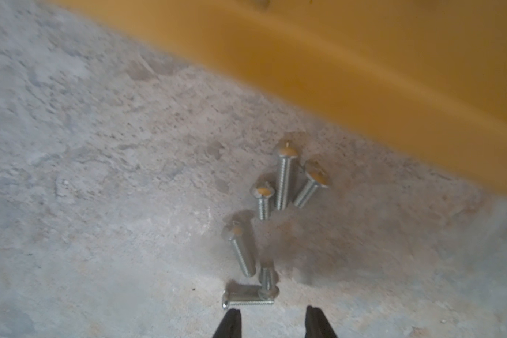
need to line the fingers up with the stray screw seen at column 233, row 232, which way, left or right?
left
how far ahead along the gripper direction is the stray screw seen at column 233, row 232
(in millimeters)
18
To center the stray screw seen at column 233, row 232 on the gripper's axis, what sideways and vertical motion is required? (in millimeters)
left: 17, up: 25
